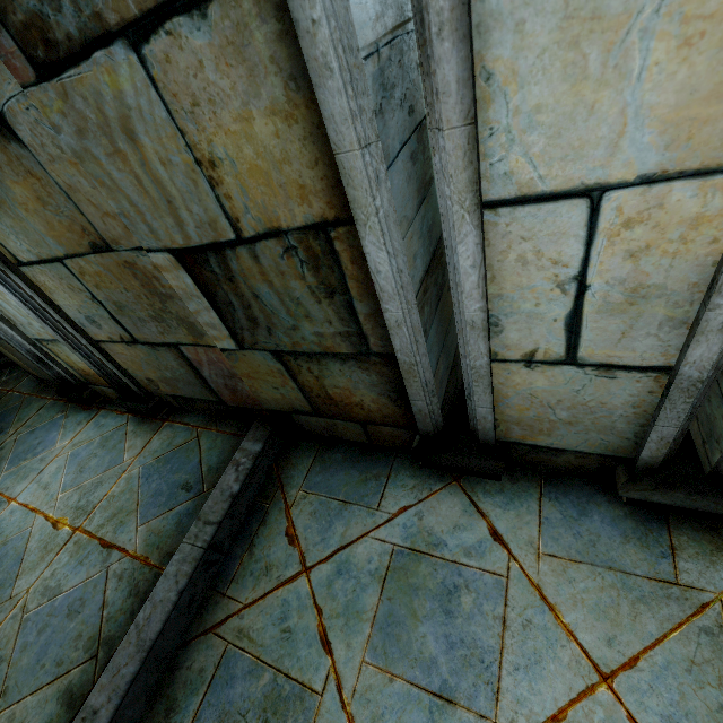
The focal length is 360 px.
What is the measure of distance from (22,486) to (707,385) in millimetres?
4540

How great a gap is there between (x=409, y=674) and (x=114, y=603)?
1.73 metres

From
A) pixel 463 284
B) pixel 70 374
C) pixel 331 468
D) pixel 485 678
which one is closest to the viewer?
pixel 463 284

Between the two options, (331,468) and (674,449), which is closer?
(674,449)

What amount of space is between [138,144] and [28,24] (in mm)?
385

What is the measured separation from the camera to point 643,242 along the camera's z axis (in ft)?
3.18

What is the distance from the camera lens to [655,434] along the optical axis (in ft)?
4.59

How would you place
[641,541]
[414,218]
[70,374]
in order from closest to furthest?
1. [414,218]
2. [641,541]
3. [70,374]

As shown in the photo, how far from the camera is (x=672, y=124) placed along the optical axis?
30.9 inches

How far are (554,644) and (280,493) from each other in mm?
1566

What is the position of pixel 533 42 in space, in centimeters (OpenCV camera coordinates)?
(36, -68, 77)

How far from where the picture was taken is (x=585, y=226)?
39.0 inches

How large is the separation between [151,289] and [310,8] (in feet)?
5.10

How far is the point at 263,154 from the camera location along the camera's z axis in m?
1.15

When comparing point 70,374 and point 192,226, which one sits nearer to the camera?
point 192,226

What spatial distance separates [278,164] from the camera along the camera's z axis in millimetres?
1161

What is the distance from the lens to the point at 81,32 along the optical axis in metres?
1.07

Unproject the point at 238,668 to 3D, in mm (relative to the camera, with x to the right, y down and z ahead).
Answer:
(-574, 1438, 1694)

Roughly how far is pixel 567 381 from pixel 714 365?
1.36 ft

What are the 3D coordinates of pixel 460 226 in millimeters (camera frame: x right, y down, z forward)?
(291, -397, 1062)

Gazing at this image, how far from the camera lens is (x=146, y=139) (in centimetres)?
126

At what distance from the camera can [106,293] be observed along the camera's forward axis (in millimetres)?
2113

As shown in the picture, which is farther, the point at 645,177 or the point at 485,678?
the point at 485,678
